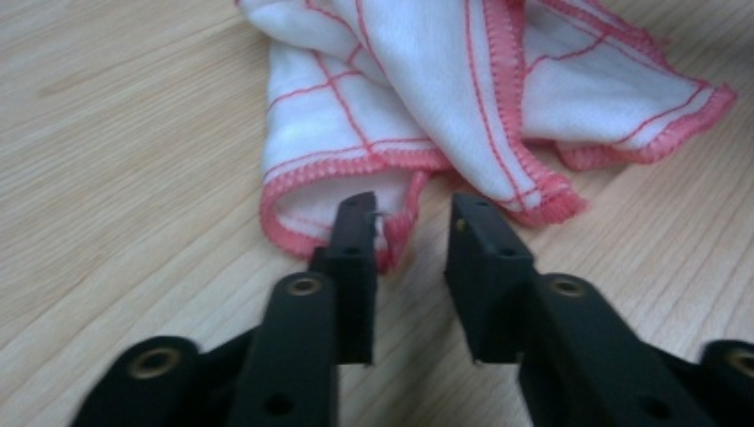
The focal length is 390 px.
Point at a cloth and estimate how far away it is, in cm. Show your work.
Location: (420, 84)
Edge pixels: (269, 135), (690, 135)
Span in the image = 690 − 269 = 421 px
Actual span ≈ 12.2 cm
Depth = focal length × actual span / span in the image = 390 × 12.2 / 421 = 11.3 cm
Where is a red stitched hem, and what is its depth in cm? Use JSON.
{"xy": [589, 157], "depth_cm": 11.8}
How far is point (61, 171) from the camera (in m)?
0.135
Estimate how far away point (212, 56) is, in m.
0.163
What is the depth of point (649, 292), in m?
0.104
